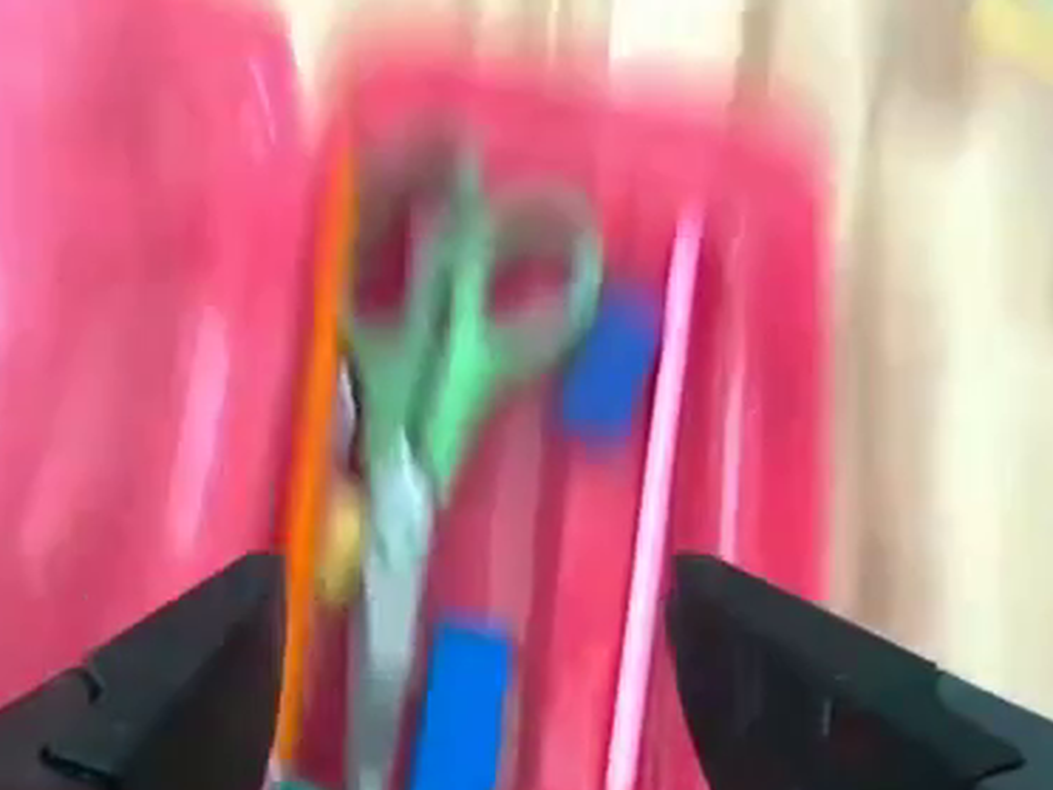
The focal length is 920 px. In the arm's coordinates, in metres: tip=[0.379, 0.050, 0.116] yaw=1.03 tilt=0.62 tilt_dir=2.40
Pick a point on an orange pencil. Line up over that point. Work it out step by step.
Orange pencil: pixel (315, 460)
Spot straight below the gripper: (384, 639)
Offset right in the picture ≈ -0.018 m
Offset up in the picture ≈ 0.045 m
Picture right, in the arm's axes = (cos(yaw), sin(yaw)) = (cos(1.03), sin(1.03)) = (0.515, 0.857)
Picture up, in the arm's axes = (-sin(yaw), cos(yaw)) = (-0.857, 0.515)
Move = offset right · picture right + offset up · picture up = -0.018 · (0.515, 0.857) + 0.045 · (-0.857, 0.515) = (-0.048, 0.008) m
Goal = tip + move = (0.379, 0.050) + (-0.048, 0.008) = (0.331, 0.058) m
Length of the move = √((-0.048)² + 0.008²) = 0.049 m
Lined up before moving (within 0.02 m)? 0.049 ≥ 0.02, so no
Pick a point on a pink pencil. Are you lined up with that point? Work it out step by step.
Pink pencil: pixel (658, 488)
Spot straight below the gripper: (384, 639)
Offset right in the picture ≈ 0.076 m
Offset up in the picture ≈ 0.041 m
Picture right, in the arm's axes = (cos(yaw), sin(yaw)) = (cos(1.03), sin(1.03)) = (0.515, 0.857)
Picture up, in the arm's axes = (-sin(yaw), cos(yaw)) = (-0.857, 0.515)
Move = offset right · picture right + offset up · picture up = 0.076 · (0.515, 0.857) + 0.041 · (-0.857, 0.515) = (0.004, 0.086) m
Goal = tip + move = (0.379, 0.050) + (0.004, 0.086) = (0.383, 0.136) m
Length of the move = √(0.004² + 0.086²) = 0.086 m
Lined up (within 0.02 m)? 0.086 ≥ 0.02, so no
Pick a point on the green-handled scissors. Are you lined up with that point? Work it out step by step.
Green-handled scissors: pixel (434, 346)
Spot straight below the gripper: (384, 639)
Offset right in the picture ≈ 0.013 m
Offset up in the picture ≈ 0.078 m
Picture right, in the arm's axes = (cos(yaw), sin(yaw)) = (cos(1.03), sin(1.03)) = (0.515, 0.857)
Picture up, in the arm's axes = (-sin(yaw), cos(yaw)) = (-0.857, 0.515)
Move = offset right · picture right + offset up · picture up = 0.013 · (0.515, 0.857) + 0.078 · (-0.857, 0.515) = (-0.060, 0.051) m
Goal = tip + move = (0.379, 0.050) + (-0.060, 0.051) = (0.319, 0.101) m
Length of the move = √((-0.060)² + 0.051²) = 0.079 m
Lined up (within 0.02 m)? 0.079 ≥ 0.02, so no
